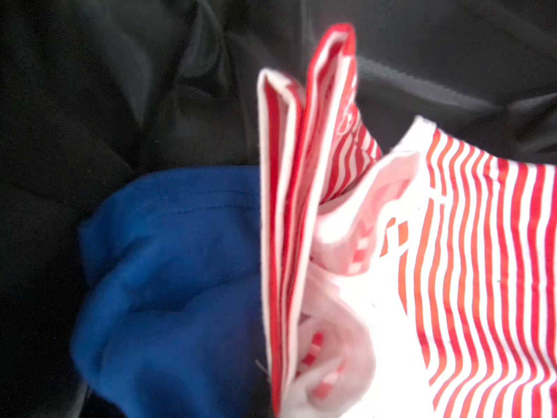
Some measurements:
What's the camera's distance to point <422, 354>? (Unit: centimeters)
It's about 13.1 cm away.

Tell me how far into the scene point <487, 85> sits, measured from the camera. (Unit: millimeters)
Estimated at 155 mm.

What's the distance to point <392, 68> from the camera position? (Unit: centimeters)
Depth: 14.4 cm.

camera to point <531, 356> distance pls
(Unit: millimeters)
Maybe 137 mm.

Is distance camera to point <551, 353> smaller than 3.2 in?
no

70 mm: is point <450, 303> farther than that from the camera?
yes

